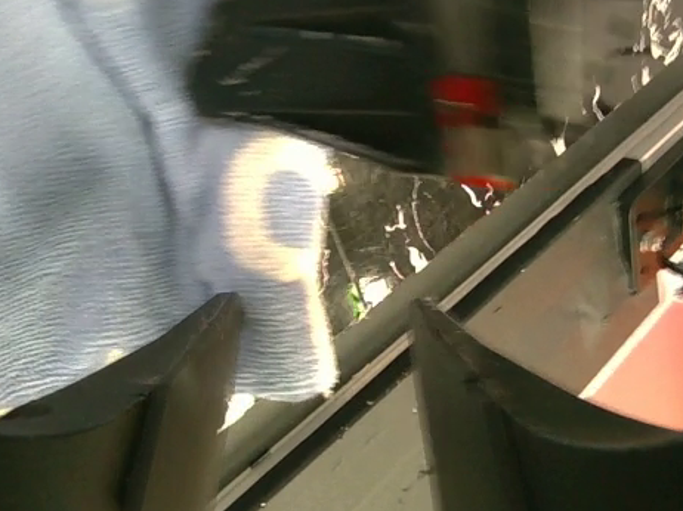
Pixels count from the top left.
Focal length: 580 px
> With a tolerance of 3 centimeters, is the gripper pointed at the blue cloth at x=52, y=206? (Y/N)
N
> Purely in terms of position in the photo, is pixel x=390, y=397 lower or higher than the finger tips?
Lower.
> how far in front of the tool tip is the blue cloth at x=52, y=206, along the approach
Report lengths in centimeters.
2 centimeters forward.
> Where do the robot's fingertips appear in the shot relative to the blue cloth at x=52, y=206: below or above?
Below.
